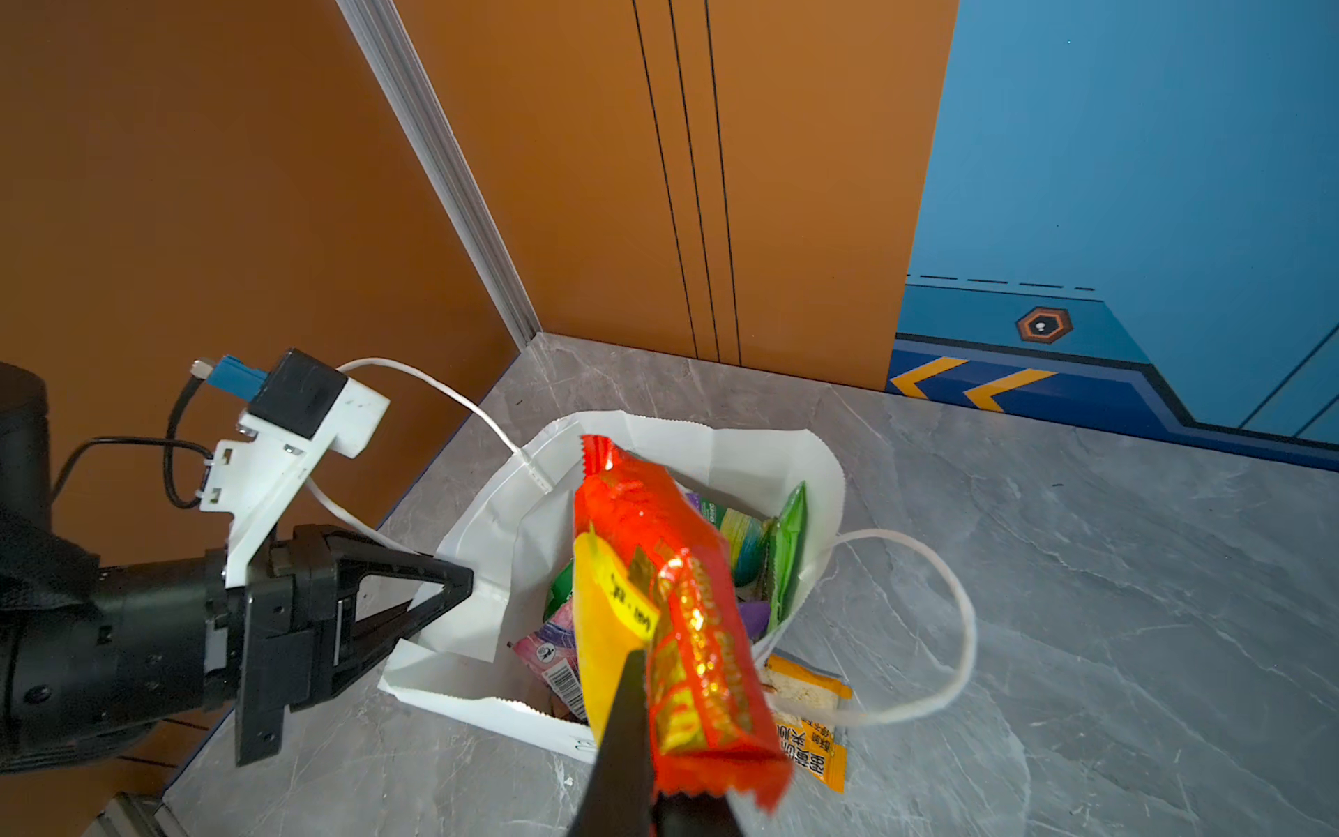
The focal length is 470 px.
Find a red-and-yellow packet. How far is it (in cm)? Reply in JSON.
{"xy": [671, 588], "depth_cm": 8.4}
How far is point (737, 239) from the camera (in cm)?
58.0
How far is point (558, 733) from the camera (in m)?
0.220
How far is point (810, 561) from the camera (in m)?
0.263
